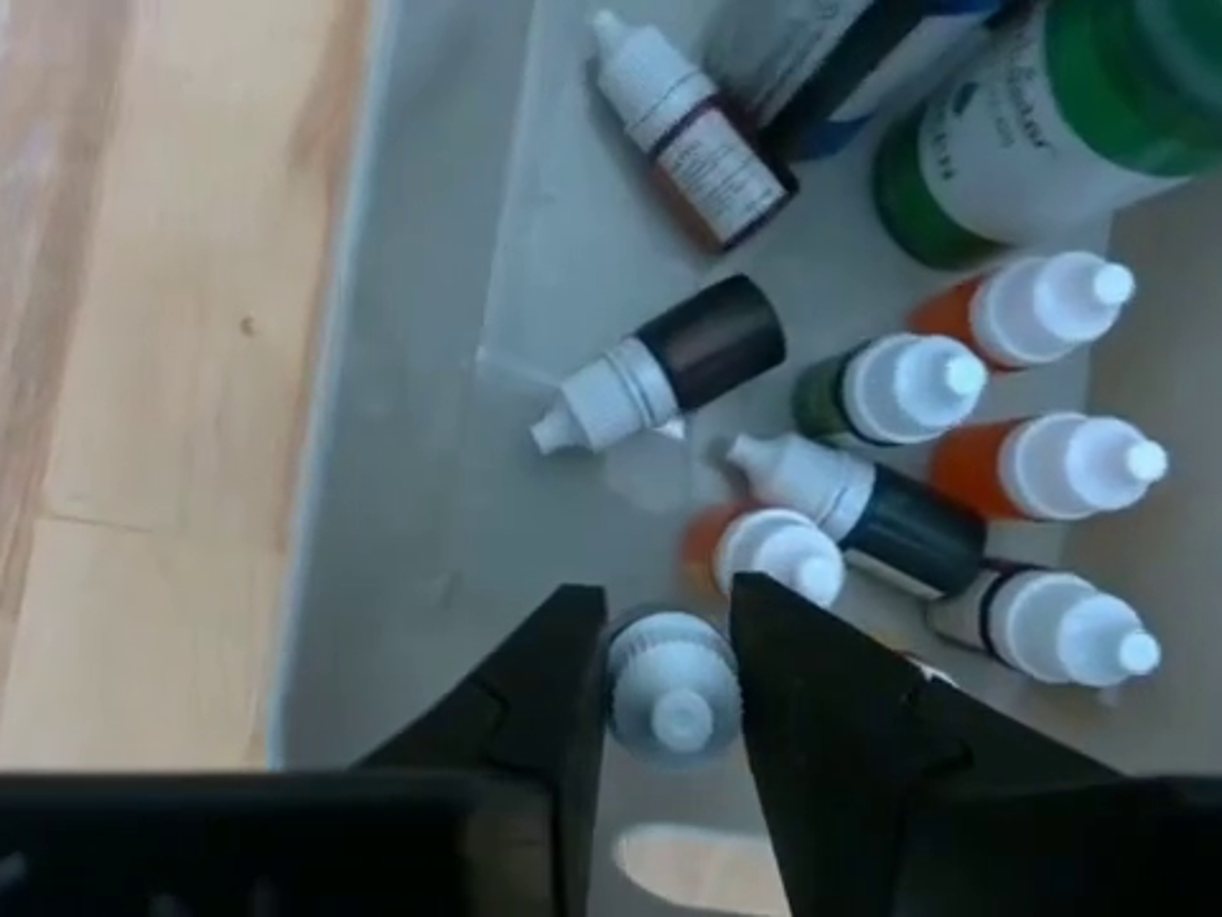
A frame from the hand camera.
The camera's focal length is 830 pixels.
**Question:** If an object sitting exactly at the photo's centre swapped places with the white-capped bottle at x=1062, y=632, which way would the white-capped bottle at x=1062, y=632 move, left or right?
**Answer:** left

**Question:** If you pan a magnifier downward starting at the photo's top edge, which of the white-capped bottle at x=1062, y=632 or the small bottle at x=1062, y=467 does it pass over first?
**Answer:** the small bottle

